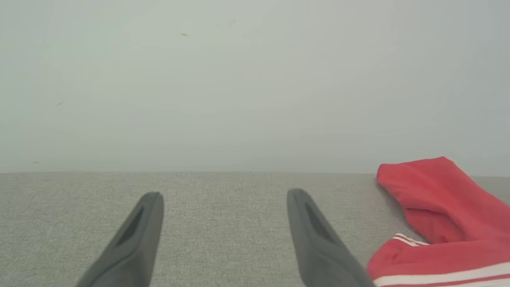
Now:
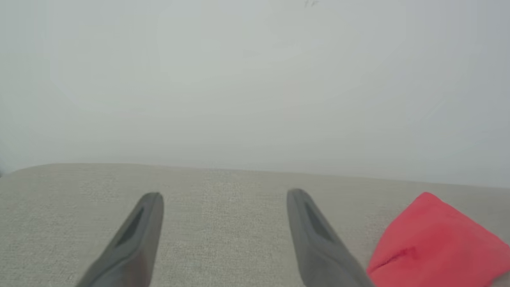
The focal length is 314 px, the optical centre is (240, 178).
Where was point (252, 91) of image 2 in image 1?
[196, 78]
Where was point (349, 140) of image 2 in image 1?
[308, 131]
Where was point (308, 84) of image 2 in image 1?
[260, 69]
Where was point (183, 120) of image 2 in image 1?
[116, 115]
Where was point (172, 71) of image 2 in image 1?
[98, 55]
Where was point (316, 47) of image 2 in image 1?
[267, 26]
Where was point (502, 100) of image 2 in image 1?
[463, 83]
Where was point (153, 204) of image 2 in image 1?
on the gripper
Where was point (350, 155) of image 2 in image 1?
[310, 148]
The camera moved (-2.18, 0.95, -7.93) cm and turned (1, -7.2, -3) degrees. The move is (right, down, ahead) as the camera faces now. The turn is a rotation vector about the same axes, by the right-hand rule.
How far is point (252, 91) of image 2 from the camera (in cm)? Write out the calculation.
Same point in image 1: (196, 78)
Lens distortion: small
Without the rotation = (196, 78) rotated by (-1, 7.2, 3) degrees = (241, 84)
Shift in x = 241 - 252 = -11 px
Pixels from centre = 241 - 240 = 1 px
Depth = (focal length * move right - pixels from centre * move ahead) / shift = (314 * (-2.18) - 1 * (-7.93)) / (-11) = (-684.52 - (-7.93)) / (-11) = -676.59 / (-11) = 61.5 cm
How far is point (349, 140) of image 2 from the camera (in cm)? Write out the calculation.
Same point in image 1: (308, 131)
Lens distortion: small
Without the rotation = (308, 131) rotated by (-1, 7.2, 3) degrees = (353, 140)
Shift in x = 353 - 349 = 4 px, too small to triangulate
Depth by eye ≈ 65.1 cm
